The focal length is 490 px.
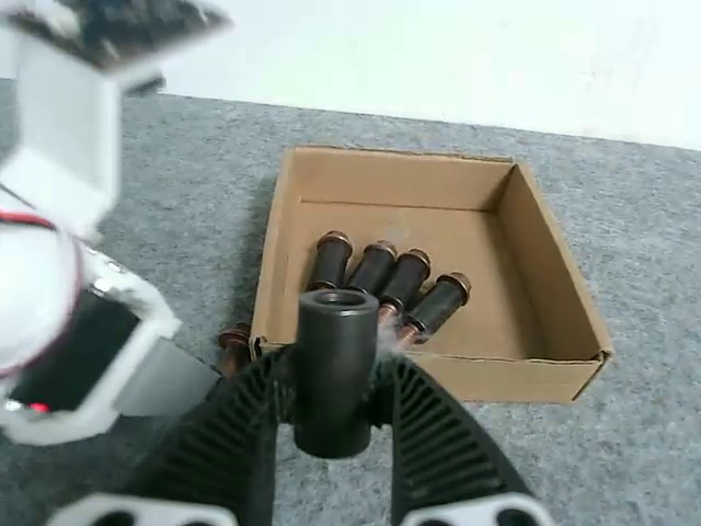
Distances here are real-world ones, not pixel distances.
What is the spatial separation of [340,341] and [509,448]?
0.152m

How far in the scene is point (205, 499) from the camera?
0.252 feet

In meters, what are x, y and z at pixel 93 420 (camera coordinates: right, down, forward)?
(-0.072, 0.042, 0.133)

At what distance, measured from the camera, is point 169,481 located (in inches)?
3.01

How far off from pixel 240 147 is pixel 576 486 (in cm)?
31.4

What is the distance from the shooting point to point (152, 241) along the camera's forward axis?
294 mm

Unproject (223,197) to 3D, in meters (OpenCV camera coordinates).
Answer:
(-0.094, -0.044, 0.333)

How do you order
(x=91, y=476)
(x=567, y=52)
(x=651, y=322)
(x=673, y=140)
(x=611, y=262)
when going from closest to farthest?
(x=91, y=476), (x=651, y=322), (x=611, y=262), (x=567, y=52), (x=673, y=140)

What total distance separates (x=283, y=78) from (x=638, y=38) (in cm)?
29.4

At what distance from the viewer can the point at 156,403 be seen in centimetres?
15.5

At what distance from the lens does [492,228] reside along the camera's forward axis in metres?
0.333

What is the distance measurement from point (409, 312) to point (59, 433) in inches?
6.40

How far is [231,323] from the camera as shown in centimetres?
25.3

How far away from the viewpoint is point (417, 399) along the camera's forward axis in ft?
0.339

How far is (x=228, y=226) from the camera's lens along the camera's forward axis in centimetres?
31.1

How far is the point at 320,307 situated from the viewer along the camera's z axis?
0.335 ft

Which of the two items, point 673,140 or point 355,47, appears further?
point 673,140

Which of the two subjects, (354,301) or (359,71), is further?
(359,71)

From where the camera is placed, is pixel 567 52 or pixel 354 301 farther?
pixel 567 52

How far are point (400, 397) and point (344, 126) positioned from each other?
354 mm

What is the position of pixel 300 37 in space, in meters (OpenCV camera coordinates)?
(-0.051, -0.184, 0.404)

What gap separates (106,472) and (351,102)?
1.133ft

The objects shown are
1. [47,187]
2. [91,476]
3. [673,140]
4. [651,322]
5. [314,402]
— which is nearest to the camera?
[314,402]
